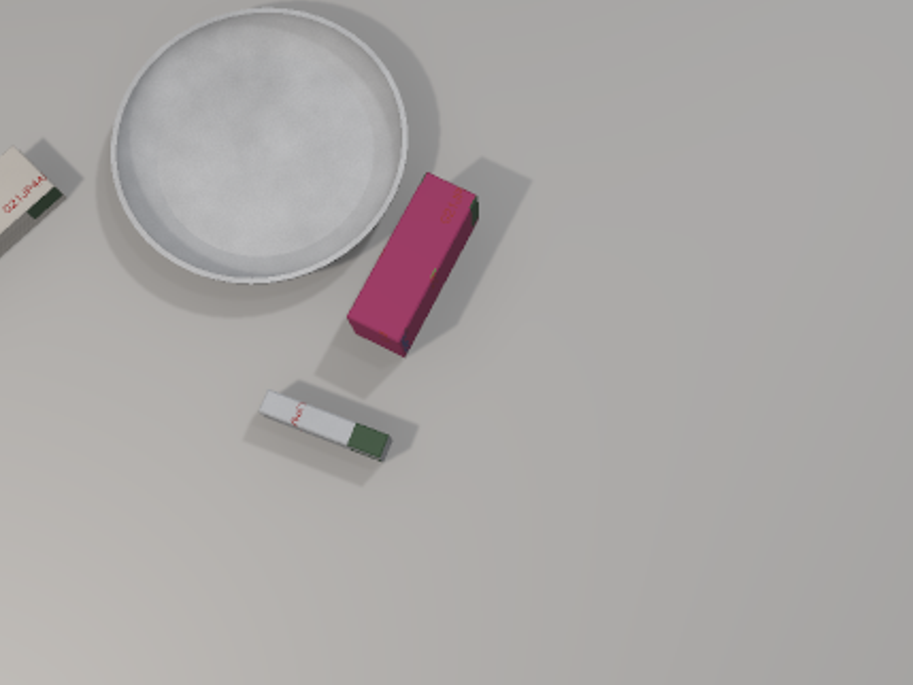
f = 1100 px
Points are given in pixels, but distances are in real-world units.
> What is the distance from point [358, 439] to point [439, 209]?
4 in.
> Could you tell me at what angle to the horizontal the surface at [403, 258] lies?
0 degrees.
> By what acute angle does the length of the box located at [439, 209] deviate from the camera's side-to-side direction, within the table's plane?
63 degrees.
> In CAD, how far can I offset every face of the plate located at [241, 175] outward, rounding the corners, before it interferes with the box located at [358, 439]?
2 in.
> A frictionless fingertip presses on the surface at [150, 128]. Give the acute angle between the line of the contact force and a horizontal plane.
61 degrees.
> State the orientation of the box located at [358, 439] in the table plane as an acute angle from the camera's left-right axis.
21 degrees.
